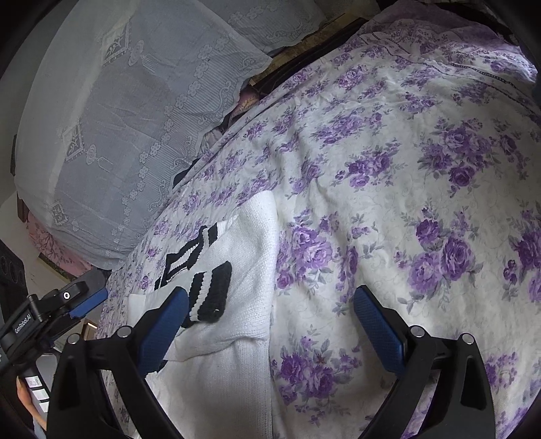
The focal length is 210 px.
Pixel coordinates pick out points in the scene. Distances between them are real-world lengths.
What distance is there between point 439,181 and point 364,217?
64mm

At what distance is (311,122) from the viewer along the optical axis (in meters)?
0.279

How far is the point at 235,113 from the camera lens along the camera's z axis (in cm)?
56.9

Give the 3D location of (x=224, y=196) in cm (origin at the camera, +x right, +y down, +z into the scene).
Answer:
(-8.8, -6.2, 37.4)

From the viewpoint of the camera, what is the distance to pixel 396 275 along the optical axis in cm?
10.1

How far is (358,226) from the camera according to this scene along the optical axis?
138 millimetres

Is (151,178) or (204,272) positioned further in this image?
(151,178)

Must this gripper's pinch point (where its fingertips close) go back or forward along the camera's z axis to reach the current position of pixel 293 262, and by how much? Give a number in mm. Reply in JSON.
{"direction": "forward", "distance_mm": 36}

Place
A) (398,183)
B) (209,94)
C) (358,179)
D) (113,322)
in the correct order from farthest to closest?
(113,322)
(209,94)
(358,179)
(398,183)

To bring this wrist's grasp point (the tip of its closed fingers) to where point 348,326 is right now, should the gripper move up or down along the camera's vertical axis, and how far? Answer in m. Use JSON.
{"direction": "down", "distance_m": 0.019}

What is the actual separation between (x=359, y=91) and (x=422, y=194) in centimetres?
24.0

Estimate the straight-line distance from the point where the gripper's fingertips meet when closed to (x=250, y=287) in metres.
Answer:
0.046

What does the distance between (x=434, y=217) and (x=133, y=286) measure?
0.720m

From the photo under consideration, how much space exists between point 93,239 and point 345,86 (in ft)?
4.128

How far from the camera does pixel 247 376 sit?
12.6 cm

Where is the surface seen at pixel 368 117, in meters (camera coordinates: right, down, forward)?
(0.114, -0.134, 0.201)

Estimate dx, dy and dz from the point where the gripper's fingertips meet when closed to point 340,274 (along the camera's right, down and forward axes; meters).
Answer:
(0.044, -0.007, -0.001)

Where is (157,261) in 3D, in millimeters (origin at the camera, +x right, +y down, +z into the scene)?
(-306, 86, 488)

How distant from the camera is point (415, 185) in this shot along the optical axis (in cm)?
11.9

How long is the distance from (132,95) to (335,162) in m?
0.730

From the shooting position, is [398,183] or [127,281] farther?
[127,281]

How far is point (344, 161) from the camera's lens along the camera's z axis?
18.6 cm

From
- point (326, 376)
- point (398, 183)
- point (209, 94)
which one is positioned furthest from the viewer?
point (209, 94)

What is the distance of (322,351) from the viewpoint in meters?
0.106

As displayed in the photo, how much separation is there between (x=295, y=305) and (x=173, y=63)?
697mm

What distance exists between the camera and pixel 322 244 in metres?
0.153

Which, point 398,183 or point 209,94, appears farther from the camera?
point 209,94
